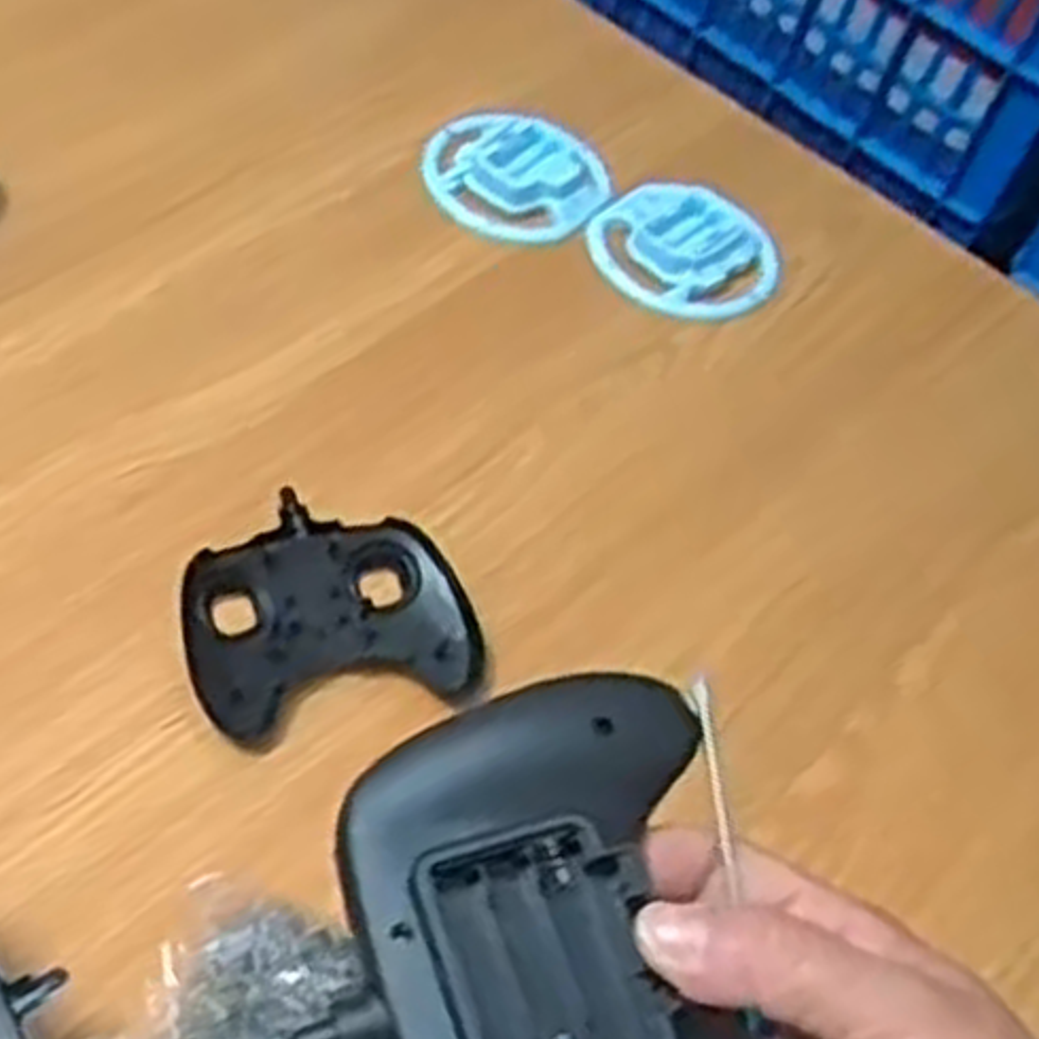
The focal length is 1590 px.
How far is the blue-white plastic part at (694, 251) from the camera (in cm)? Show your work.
Edges: (587, 250), (779, 250)
Physical size ~ 9.6 cm
Size in the image = 779 - 587 = 192 px
Depth = focal length * physical size / size in the image = 1590 * 9.6 / 192 = 79.5 cm
